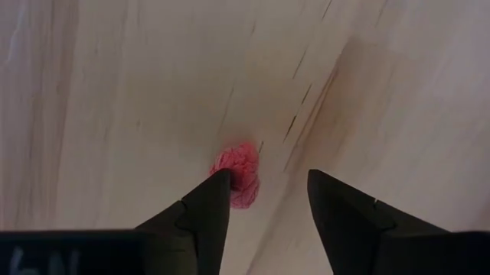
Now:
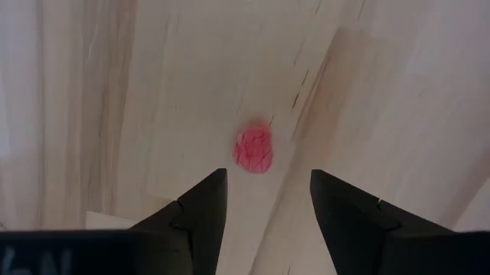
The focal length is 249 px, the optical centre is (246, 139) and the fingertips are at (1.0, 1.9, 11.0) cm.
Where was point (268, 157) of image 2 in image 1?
[252, 188]
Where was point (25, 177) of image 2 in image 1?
out of view
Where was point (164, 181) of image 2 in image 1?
[121, 210]
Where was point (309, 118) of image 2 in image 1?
[308, 143]
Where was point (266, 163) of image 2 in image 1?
[249, 195]
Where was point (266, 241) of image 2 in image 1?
out of view
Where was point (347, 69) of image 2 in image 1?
[358, 86]
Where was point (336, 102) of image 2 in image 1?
[342, 126]
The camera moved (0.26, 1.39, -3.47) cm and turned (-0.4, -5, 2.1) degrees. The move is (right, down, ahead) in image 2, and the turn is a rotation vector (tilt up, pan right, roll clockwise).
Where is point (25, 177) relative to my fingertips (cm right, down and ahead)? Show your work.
In image 1: out of view, so can't triangulate
Depth by eye ≈ 17.5 cm
Right of the camera ≈ -15.8 cm
Down from the camera ≈ 2.7 cm
Offset = (right, down, depth) - fingertips = (-15.8, 2.7, 17.5) - (1.0, 1.9, 11.0) = (-16.8, 0.8, 6.5) cm
Between the fingers? no
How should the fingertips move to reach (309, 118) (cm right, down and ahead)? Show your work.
In image 1: (308, 143)
Lens distortion: small
Corrected for the turn = (308, 143) rotated by (0.4, 5, -2.1) degrees = (332, 139)
Disparity in x = 332 - 309 = 23 px
Pixels from centre = 332 - 246 = 86 px
Depth = (focal length × move right - pixels from centre × move ahead) / disparity = (249 × 0.26 - 86 × (-3.47)) / 23 = (64.74 - (-298.42)) / 23 = 363.16 / 23 = 15.8 cm
Right of the camera = (x - centre x) × depth / focal length = (309 - 246) × 15.8 / 249 = 4.0 cm
Down from the camera = (y - centre y) × depth / focal length = (118 - 139) × 15.8 / 249 = -1.3 cm
Offset = (right, down, depth) - fingertips = (4.0, -1.3, 15.8) - (1.0, 1.9, 11.0) = (3.0, -3.2, 4.8) cm
Between the fingers? no
